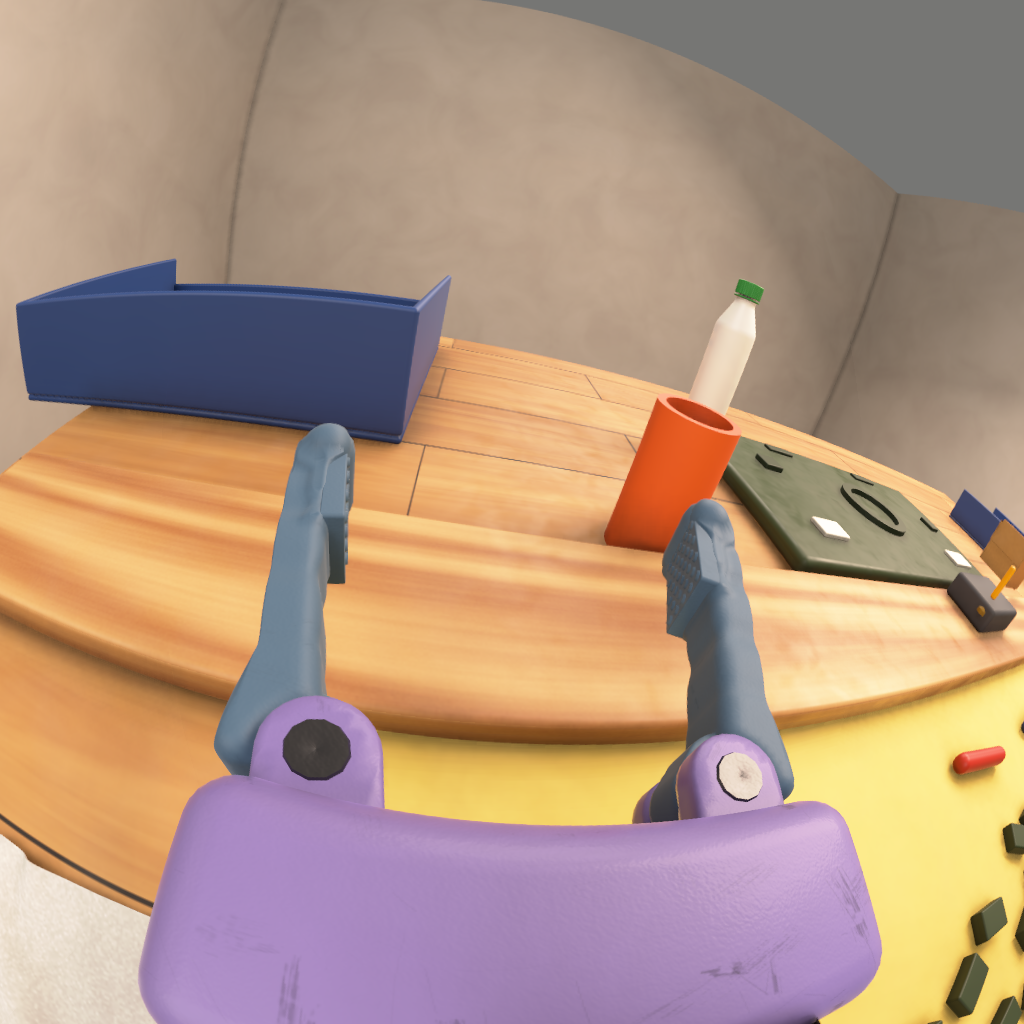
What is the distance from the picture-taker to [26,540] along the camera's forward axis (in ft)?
0.486

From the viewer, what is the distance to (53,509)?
0.173 meters

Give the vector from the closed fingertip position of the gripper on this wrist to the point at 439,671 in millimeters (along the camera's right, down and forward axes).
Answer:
(-33, 69, 39)

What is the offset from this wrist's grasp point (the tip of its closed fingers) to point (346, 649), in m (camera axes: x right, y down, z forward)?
(-0.071, 0.061, 0.036)

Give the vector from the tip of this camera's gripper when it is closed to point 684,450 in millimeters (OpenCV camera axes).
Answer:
(100, -33, 118)

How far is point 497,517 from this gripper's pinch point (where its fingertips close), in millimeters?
181

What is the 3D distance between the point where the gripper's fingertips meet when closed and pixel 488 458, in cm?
25.6

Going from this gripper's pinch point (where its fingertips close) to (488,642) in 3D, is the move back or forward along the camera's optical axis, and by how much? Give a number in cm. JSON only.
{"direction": "forward", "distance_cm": 5.8}

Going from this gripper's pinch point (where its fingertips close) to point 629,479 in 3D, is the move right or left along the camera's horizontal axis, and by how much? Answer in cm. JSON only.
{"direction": "right", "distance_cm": 7.6}

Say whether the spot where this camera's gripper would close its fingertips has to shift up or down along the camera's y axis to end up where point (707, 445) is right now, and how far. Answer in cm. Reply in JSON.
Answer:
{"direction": "up", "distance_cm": 3.6}

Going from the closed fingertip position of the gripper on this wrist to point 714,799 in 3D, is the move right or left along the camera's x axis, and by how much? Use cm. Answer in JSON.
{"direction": "right", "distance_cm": 2.8}

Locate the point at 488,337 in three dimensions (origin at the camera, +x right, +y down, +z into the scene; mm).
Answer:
(-142, -1057, 2582)

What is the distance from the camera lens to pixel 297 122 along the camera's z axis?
169.2 cm

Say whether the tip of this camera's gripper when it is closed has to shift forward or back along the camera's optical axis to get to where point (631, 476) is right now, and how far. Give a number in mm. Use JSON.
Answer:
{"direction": "forward", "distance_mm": 156}

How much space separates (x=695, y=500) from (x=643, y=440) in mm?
51

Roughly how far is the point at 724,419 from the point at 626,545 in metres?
0.110

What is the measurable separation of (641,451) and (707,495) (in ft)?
0.170

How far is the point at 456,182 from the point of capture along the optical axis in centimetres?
203.4

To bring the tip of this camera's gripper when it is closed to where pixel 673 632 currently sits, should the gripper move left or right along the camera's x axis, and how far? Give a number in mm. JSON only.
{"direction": "right", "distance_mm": 41}

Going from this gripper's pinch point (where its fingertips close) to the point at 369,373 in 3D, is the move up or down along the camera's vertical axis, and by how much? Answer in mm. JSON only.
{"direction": "up", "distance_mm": 106}
